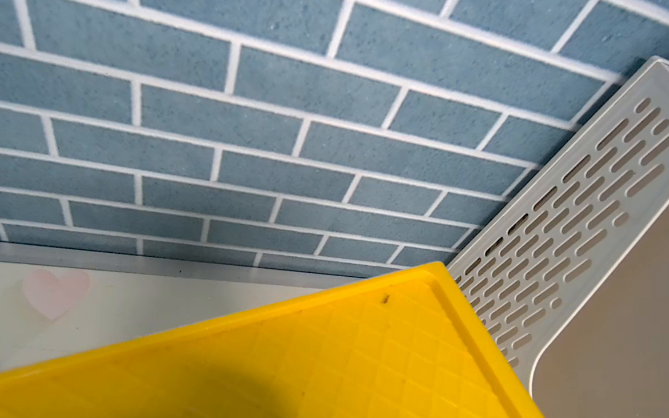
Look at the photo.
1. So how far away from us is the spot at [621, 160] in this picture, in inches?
12.3
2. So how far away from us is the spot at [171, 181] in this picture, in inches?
12.8
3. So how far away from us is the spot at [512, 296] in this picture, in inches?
14.5
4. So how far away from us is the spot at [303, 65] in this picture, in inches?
10.8
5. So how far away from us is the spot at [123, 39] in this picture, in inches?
9.5
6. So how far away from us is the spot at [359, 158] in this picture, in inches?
13.5
